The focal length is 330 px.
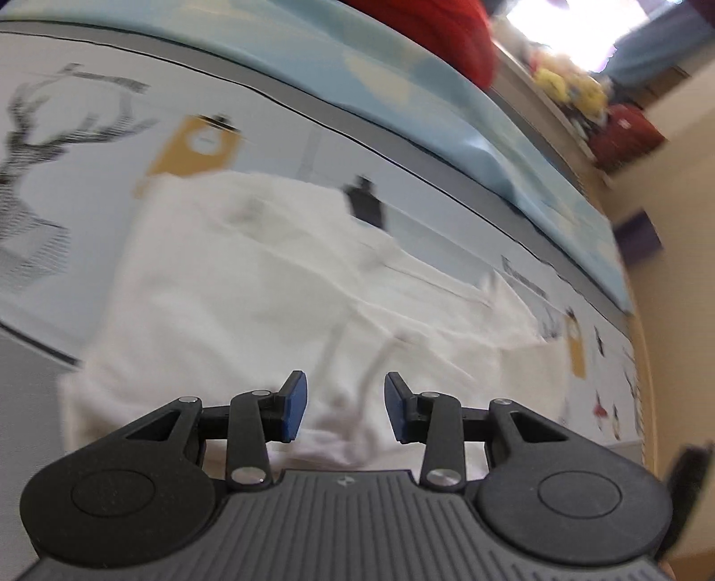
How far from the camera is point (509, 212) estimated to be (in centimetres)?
52.4

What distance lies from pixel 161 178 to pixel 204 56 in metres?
0.220

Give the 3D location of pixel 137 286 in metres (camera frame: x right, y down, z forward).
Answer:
(-0.140, -0.008, 0.189)

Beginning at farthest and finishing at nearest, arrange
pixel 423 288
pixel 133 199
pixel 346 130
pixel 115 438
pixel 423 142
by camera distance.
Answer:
1. pixel 423 142
2. pixel 346 130
3. pixel 423 288
4. pixel 133 199
5. pixel 115 438

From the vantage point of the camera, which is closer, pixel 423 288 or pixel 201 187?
pixel 201 187

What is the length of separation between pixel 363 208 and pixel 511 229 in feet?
1.022

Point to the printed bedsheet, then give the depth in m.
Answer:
[111,148], 0.207 m

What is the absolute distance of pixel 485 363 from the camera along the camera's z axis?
0.329 metres

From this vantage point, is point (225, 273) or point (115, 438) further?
point (225, 273)

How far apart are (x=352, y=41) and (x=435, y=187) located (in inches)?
11.71

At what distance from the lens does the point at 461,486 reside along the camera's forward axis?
5.7 cm

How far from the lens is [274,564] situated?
3.8 cm

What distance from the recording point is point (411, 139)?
440mm

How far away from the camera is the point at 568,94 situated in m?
0.910

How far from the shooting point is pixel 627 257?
42.48 inches

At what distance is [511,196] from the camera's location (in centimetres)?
51.8

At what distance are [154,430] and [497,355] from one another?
0.350 m

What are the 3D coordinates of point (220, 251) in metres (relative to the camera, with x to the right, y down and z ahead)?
(-0.095, -0.035, 0.232)

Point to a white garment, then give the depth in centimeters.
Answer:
[267, 286], 24.2 centimeters
